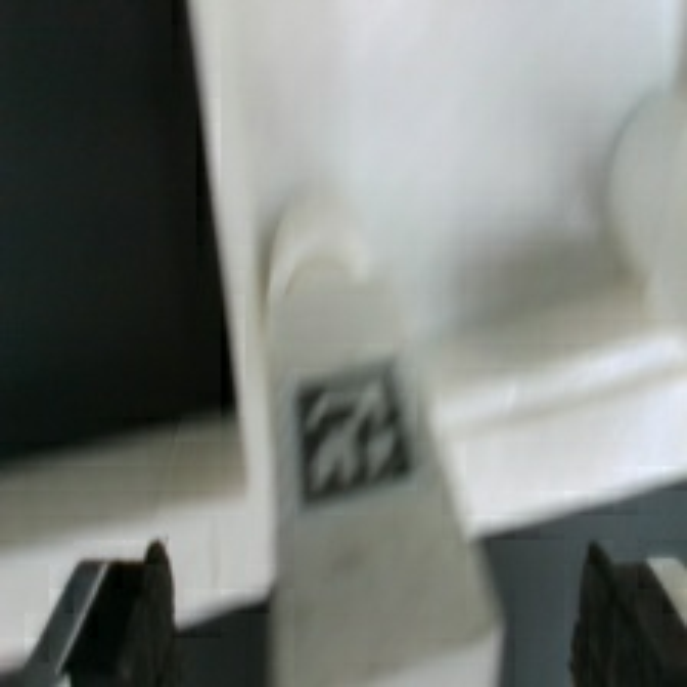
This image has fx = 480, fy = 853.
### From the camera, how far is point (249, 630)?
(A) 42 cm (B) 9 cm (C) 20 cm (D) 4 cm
C

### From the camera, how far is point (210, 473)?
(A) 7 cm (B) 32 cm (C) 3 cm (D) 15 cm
D

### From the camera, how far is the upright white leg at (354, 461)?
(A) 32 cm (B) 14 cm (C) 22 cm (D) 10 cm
D

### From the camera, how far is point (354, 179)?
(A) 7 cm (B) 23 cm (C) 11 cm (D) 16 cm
D

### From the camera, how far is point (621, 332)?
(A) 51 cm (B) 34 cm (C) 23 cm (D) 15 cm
D

